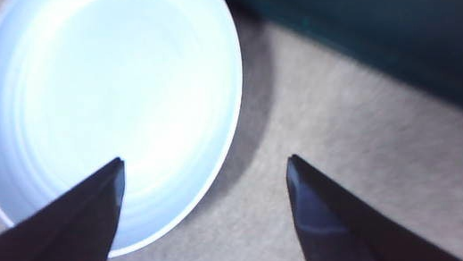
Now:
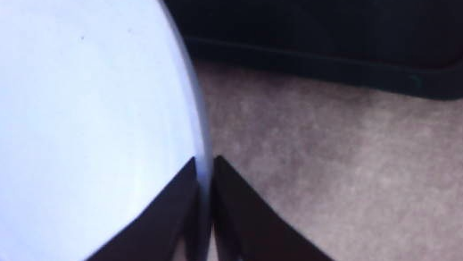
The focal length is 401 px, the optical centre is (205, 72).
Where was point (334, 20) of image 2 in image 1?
[459, 49]
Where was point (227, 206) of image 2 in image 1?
on the gripper
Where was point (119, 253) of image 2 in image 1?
on the gripper
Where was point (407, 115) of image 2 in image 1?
out of view
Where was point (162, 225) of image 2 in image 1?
on the gripper
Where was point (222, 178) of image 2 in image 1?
on the gripper
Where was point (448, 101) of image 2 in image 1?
out of view
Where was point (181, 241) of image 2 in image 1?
on the gripper
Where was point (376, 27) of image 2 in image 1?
out of view
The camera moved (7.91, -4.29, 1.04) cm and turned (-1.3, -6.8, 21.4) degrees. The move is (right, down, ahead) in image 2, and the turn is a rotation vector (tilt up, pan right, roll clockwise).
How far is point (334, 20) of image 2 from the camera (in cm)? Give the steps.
In image 1: (459, 49)
Lens distortion: small
With the camera's turn undone = (459, 49) rotated by (1.3, 6.8, -21.4) degrees = (501, -71)
Disparity in x = 501 - 334 = 167 px
Pixels from centre = 501 - 205 = 296 px
Depth = (focal length * move right - pixels from centre * move ahead) / disparity = (401 * 7.91 - 296 * 1.04) / 167 = (3171.91 - 307.84) / 167 = 2864.07 / 167 = 17.2 cm
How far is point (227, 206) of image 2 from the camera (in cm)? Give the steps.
In image 1: it moves with the camera, so can't triangulate
Depth by eye ≈ 8.9 cm
